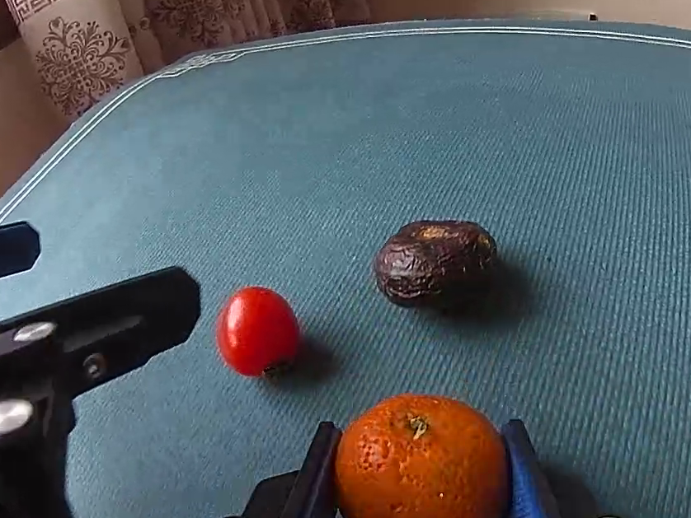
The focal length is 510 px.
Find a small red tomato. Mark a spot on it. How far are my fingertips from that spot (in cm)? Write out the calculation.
Where the fingertips would meet: at (424, 446), depth: about 12.9 cm
Small red tomato: at (258, 332), depth: about 14.9 cm
Ahead = object depth - fingertip depth = 14.9 - 12.9 = 2.0 cm
Right of the fingertips: about -5.0 cm
Down from the fingertips: about -2.9 cm
Straight-line distance = sqrt(ahead^2 + right^2 + down^2) = sqrt(2.0^2 + (-5.0)^2 + (-2.9)^2) = 6.1 cm
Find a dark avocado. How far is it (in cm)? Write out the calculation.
Location: (436, 262)
Edge pixels: (373, 264), (495, 264)
Span in the image = 495 - 373 = 122 px
Real span: about 3.7 cm
Distance from the camera = focal length * real span / span in the image = 510 * 3.7 / 122 = 15.5 cm
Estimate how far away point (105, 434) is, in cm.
15.6
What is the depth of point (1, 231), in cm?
13.5
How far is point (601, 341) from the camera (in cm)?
15.3
